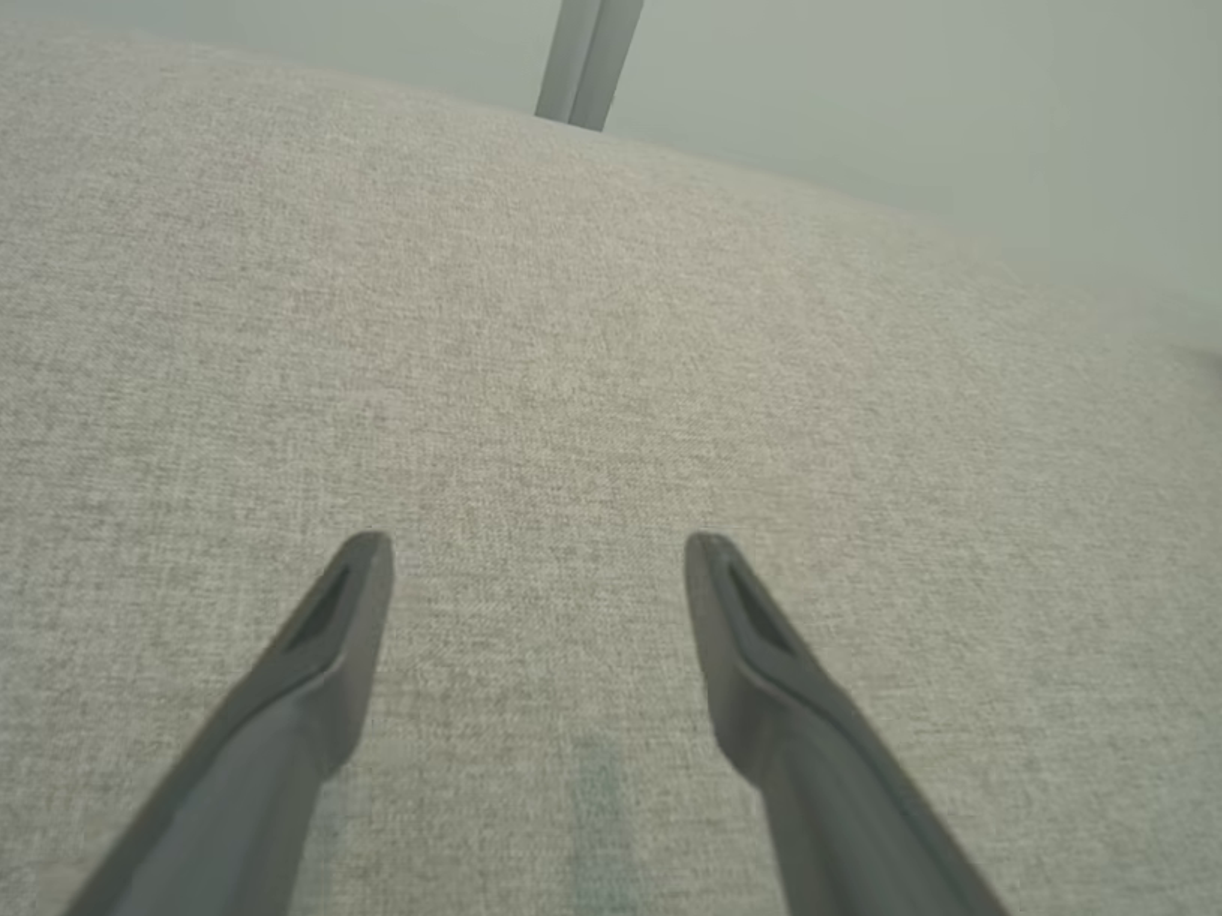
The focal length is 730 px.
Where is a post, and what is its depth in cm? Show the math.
Location: (585, 59)
Endpoints: (549, 48), (623, 67)
Size in the image = √((623 - 549)² + (67 - 48)²) = 76 px
True size ≈ 6.9 cm
Distance = focal length · true size / size in the image = 730 · 6.9 / 76 = 66.3 cm
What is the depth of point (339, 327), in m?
0.19
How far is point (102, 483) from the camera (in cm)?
14.0
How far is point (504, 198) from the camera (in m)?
0.26
